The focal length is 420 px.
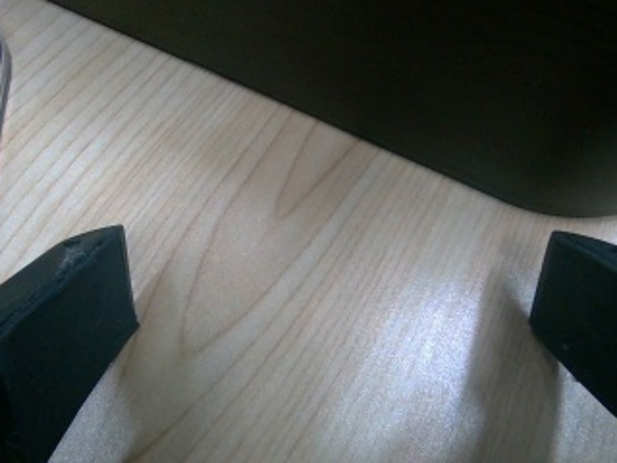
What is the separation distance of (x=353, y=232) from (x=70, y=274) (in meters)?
0.064

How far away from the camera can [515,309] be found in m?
0.098

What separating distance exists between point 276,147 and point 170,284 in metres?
0.046

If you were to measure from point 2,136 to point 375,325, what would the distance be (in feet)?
0.371

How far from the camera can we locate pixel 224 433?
85 mm

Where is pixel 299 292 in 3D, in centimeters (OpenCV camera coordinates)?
(-0.2, 1.4, 9.8)

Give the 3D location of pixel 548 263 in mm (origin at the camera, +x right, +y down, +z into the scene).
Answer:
(46, 6, 82)

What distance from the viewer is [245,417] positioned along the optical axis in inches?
3.40

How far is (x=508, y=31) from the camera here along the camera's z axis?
74 millimetres

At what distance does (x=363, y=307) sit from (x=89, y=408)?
0.206ft

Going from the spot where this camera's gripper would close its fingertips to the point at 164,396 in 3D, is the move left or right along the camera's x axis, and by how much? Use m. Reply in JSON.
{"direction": "left", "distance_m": 0.036}

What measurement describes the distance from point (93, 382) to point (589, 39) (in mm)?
100

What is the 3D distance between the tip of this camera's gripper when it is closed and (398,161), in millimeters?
33

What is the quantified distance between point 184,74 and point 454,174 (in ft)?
0.275

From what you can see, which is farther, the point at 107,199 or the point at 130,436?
the point at 107,199

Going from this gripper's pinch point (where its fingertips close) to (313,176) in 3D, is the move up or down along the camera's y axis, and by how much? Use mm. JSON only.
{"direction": "up", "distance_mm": 22}

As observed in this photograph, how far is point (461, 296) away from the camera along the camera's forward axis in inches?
3.91

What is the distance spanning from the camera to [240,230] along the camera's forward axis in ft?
0.342

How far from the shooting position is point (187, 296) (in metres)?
0.097

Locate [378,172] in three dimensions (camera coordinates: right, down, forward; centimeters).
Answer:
(1.9, -1.6, 11.3)

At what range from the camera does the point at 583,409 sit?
0.090 meters

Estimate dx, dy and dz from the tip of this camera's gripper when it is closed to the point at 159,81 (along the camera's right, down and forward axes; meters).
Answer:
(-0.050, -0.052, 0.010)

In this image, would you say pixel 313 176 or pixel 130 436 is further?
pixel 313 176

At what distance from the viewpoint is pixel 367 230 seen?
0.105 meters
